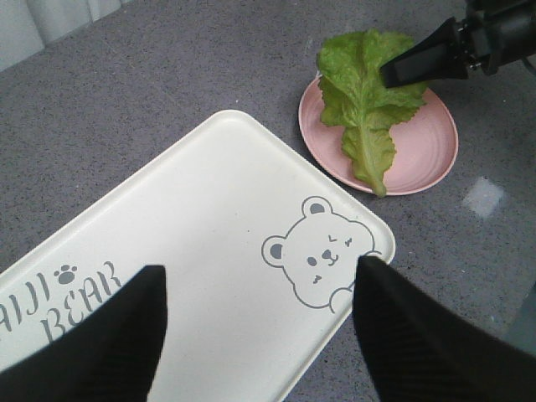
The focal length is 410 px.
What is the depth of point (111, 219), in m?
0.438
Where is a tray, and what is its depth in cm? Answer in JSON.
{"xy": [244, 224], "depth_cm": 45.1}
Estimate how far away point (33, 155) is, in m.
0.475
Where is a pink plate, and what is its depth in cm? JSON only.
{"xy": [425, 141], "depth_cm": 52.8}
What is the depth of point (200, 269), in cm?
42.3
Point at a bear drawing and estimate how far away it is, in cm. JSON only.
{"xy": [316, 255], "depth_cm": 44.2}
